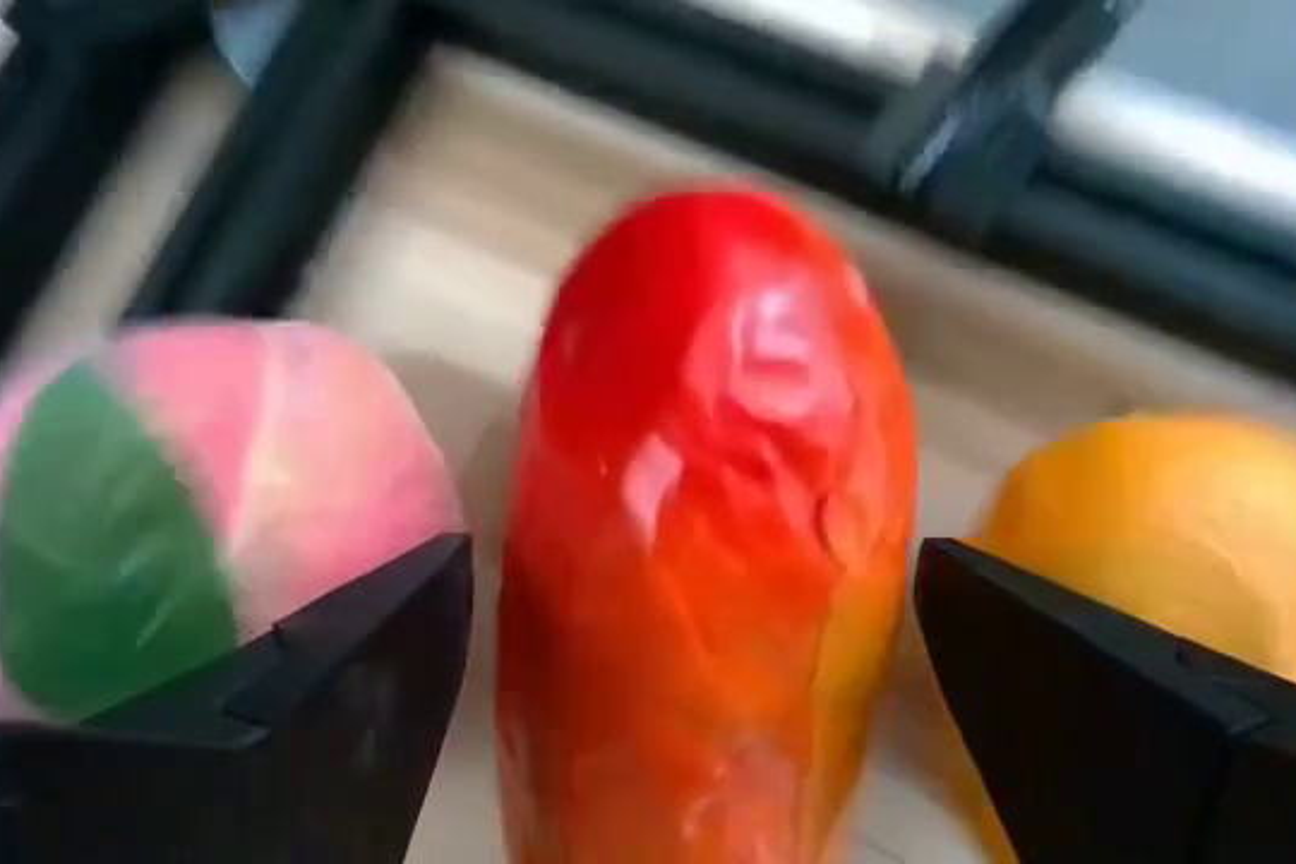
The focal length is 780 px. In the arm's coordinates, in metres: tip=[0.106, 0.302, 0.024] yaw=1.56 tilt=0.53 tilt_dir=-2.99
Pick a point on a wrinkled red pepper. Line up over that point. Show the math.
Wrinkled red pepper: pixel (714, 512)
Going straight down, the gripper lands at: (712, 573)
Offset right in the image ≈ 0.001 m
Offset up in the image ≈ 0.007 m
Image right, in the arm's axes = (cos(yaw), sin(yaw)) = (cos(1.56), sin(1.56)) = (0.011, 1.000)
Image up, in the arm's axes = (-sin(yaw), cos(yaw)) = (-1.000, 0.011)
Move = offset right * image right + offset up * image up = 0.001 * (0.011, 1.000) + 0.007 * (-1.000, 0.011) = (-0.007, 0.001) m
New position = tip + move = (0.106, 0.302) + (-0.007, 0.001) = (0.099, 0.303) m
Length of the move = sqrt((-0.007)^2 + 0.001^2) = 0.007 m
Lined up before moving (within 0.02 m)? 0.007 < 0.02, so yes
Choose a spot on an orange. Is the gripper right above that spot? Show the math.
Orange: pixel (1256, 519)
Going straight down, the gripper lands at: (712, 573)
Offset right in the image ≈ 0.080 m
Offset up in the image ≈ 0.007 m
Image right, in the arm's axes = (cos(yaw), sin(yaw)) = (cos(1.56), sin(1.56)) = (0.011, 1.000)
Image up, in the arm's axes = (-sin(yaw), cos(yaw)) = (-1.000, 0.011)
Move = offset right * image right + offset up * image up = 0.080 * (0.011, 1.000) + 0.007 * (-1.000, 0.011) = (-0.006, 0.080) m
New position = tip + move = (0.106, 0.302) + (-0.006, 0.080) = (0.100, 0.382) m
Length of the move = sqrt((-0.006)^2 + 0.080^2) = 0.080 m
Lined up (within 0.02 m)? 0.080 >= 0.02, so no
